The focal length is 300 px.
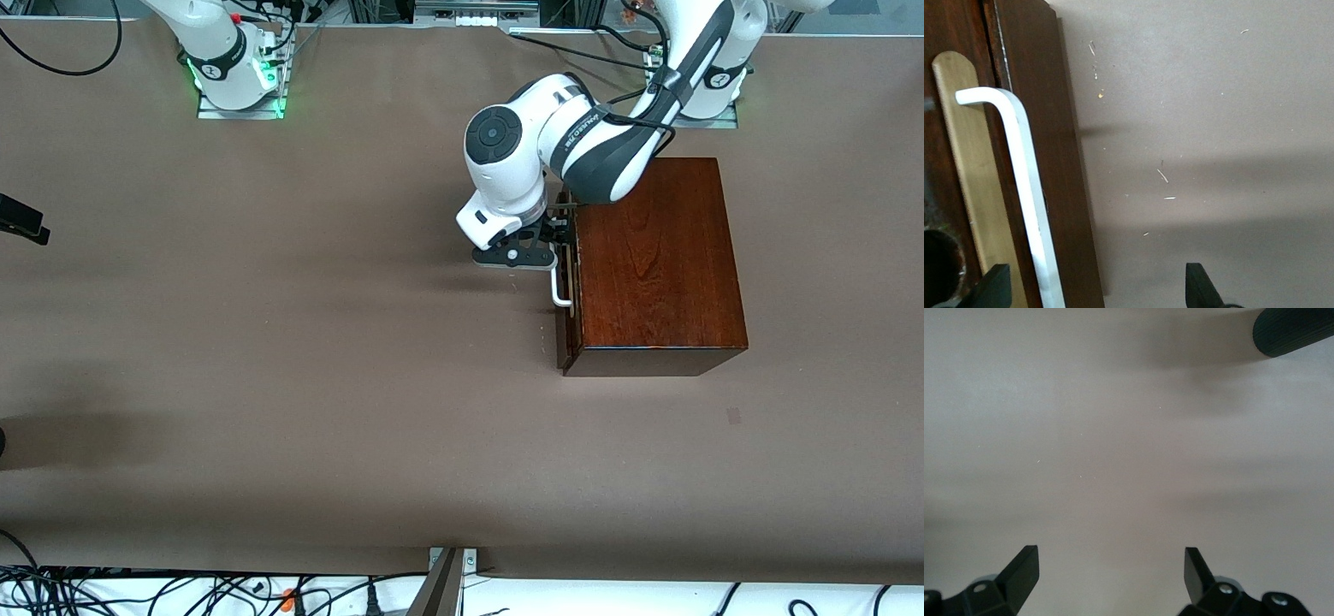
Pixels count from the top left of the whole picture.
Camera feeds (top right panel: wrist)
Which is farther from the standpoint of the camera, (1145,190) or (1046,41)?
(1145,190)

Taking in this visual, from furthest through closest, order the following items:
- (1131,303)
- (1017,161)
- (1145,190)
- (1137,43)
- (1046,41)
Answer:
1. (1131,303)
2. (1145,190)
3. (1137,43)
4. (1046,41)
5. (1017,161)

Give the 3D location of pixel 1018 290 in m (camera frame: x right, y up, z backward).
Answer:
(-0.068, -0.083, -0.178)

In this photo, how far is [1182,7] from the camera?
0.271 meters

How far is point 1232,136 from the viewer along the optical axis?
28.3cm

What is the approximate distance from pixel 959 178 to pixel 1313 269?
0.317m

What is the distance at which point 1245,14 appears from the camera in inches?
10.34

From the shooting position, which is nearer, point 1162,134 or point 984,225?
point 984,225

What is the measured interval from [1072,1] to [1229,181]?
230 millimetres

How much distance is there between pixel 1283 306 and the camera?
0.995 ft

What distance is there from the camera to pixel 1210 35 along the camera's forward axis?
27.1 centimetres

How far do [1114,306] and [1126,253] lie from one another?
0.227 ft

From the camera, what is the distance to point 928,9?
14.3 centimetres

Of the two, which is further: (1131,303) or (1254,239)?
(1131,303)

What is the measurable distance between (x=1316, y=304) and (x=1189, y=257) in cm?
12.9

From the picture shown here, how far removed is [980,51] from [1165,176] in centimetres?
19.7

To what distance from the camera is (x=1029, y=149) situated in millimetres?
160

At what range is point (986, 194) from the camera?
164 mm

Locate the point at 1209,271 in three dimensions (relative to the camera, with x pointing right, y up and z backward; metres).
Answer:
(0.084, -0.122, -0.311)

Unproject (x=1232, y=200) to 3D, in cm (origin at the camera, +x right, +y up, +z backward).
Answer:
(10.1, -4.6, -29.4)

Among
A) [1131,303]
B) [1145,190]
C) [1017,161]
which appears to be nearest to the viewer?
[1017,161]

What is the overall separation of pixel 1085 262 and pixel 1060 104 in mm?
152

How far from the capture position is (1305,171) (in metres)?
0.277
